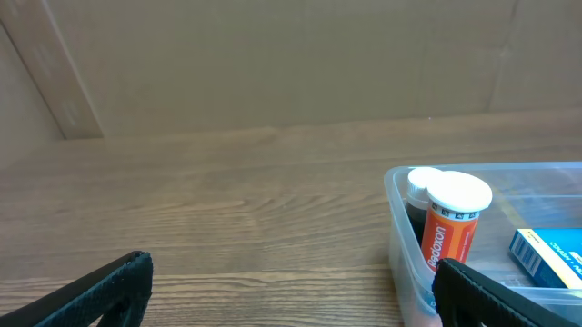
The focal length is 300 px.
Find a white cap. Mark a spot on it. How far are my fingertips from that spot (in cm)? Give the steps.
Where the fingertips would meet: at (289, 268), depth ≈ 9.5 cm
White cap: at (421, 173), depth ≈ 22.6 cm
Forward = object depth - fingertip depth = 22.6 - 9.5 = 13.1 cm
Right of the fingertips ≈ 9.9 cm
Down from the fingertips ≈ -2.6 cm
Total distance = √(forward² + right² + down²) = √(13.1² + 9.9² + (-2.6)²) = 16.6 cm
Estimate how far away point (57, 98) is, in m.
0.593
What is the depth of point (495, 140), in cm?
50.0
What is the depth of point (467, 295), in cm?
7.7
